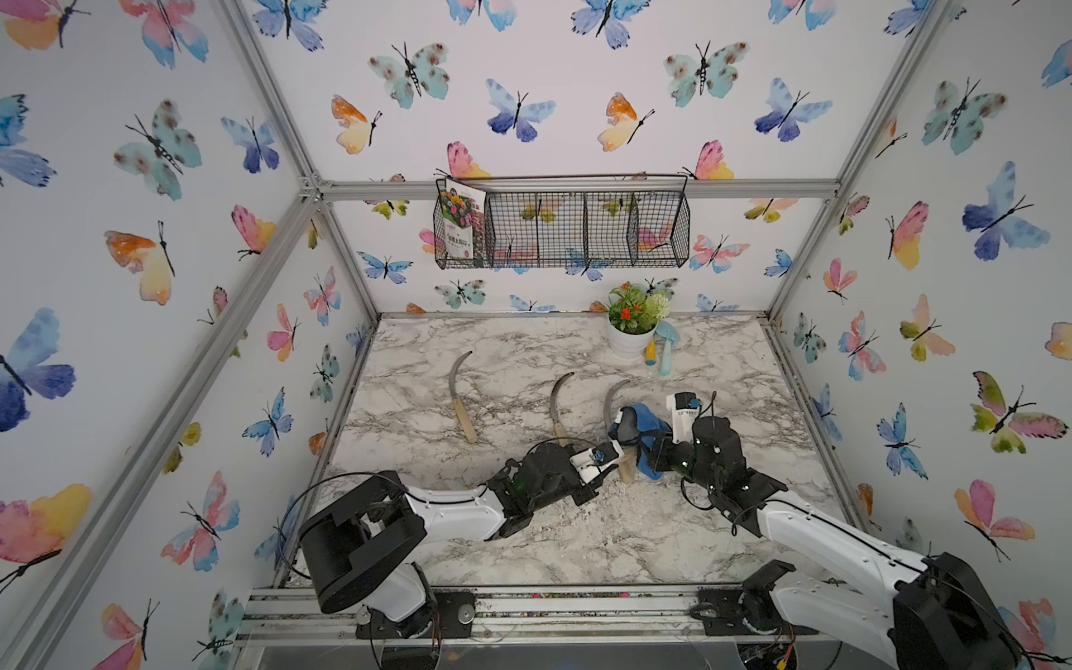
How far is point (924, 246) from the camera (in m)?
0.766
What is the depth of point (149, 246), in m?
0.611
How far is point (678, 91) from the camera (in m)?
0.825
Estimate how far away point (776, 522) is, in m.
0.564
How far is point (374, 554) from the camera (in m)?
0.435
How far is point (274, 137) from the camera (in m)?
0.842
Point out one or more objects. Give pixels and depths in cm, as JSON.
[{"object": "white pot with plant", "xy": [633, 317], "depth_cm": 102.7}, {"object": "aluminium front rail", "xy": [280, 615], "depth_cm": 76.0}, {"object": "seed packet in basket", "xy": [460, 204], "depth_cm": 89.4}]
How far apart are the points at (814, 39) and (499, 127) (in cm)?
59.9
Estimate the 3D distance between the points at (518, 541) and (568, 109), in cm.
87.4
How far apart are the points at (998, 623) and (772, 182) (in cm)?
85.6
